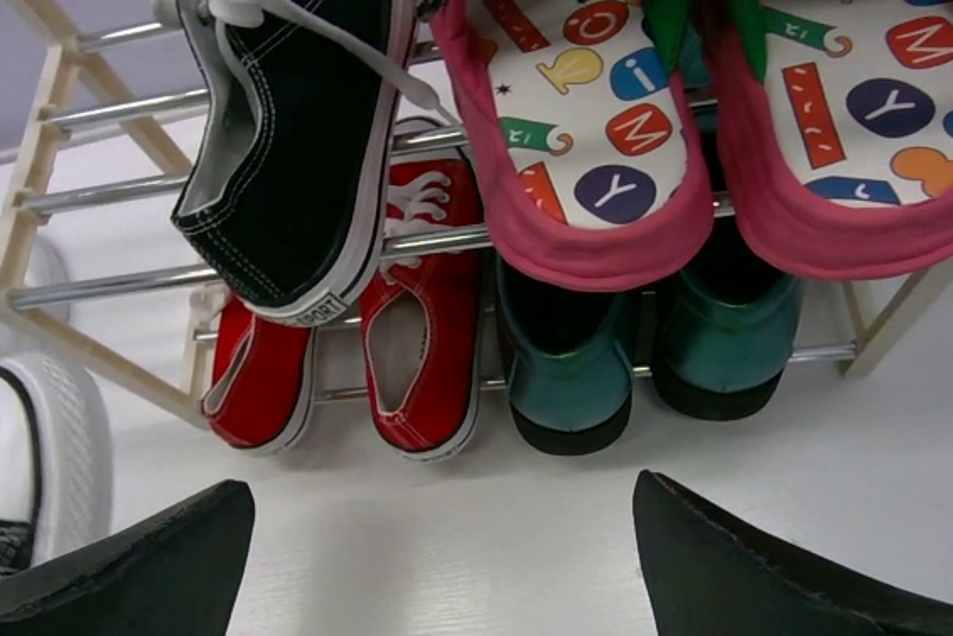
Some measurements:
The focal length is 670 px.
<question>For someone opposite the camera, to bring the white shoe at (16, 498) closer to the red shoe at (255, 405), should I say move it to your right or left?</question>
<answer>left</answer>
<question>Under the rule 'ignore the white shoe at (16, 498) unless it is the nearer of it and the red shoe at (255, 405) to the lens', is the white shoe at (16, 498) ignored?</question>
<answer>no</answer>
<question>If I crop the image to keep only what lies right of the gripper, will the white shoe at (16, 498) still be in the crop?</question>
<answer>no</answer>
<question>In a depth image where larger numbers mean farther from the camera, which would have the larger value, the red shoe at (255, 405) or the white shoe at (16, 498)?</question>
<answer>the red shoe</answer>
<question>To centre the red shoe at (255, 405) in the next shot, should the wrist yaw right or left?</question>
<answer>left</answer>
